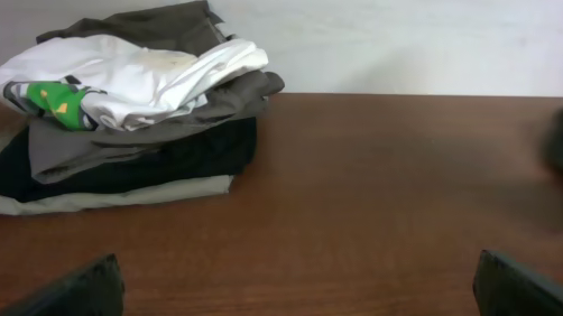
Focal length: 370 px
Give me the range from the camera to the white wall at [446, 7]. 543 mm
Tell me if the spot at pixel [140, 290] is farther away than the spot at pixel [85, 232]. Nope
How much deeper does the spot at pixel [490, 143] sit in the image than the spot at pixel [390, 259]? 164 mm
